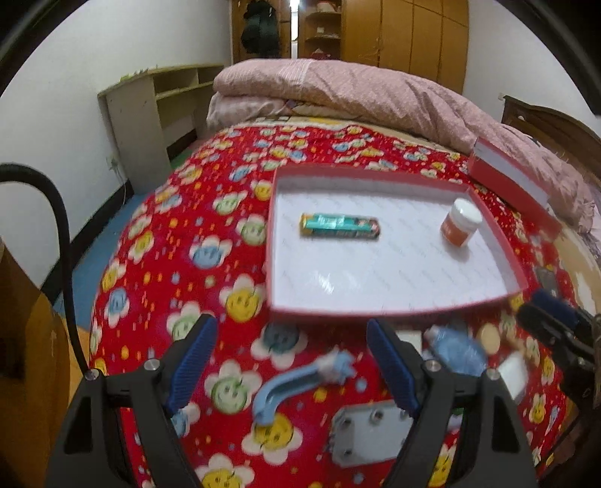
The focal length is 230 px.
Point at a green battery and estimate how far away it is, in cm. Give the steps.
Pixel: (314, 224)
Edges: (299, 223), (380, 228)
Apparent size = sqrt((380 - 299)**2 + (228 - 223)**2) = 81 px
Actual size ~ 8.0 cm
Distance from the camera = focal length * actual size / apparent size = 230 * 8.0 / 81 = 22.7 cm
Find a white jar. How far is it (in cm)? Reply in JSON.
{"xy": [464, 217], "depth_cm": 18.9}
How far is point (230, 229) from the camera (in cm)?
22.6
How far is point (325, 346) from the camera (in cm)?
16.1
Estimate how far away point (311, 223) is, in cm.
21.6
